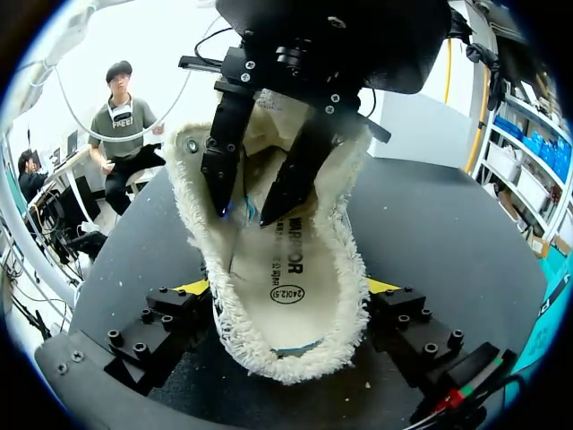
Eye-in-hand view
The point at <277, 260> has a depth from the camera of 12 cm.
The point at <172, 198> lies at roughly 19 cm from the camera.
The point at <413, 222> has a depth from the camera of 17 cm.
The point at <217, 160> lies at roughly 11 cm from the camera.
